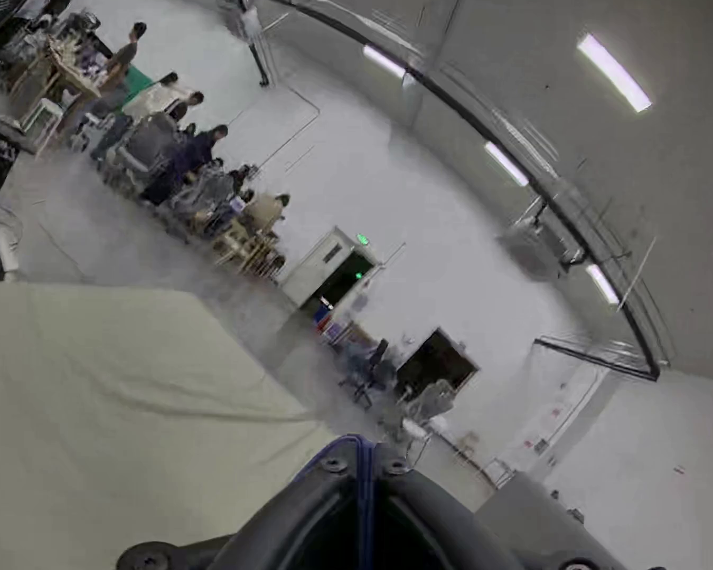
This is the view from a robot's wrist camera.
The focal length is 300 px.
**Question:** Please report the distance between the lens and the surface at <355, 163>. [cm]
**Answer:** 736cm

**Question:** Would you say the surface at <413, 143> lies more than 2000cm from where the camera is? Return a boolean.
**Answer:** false

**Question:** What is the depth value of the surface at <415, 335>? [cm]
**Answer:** 714cm

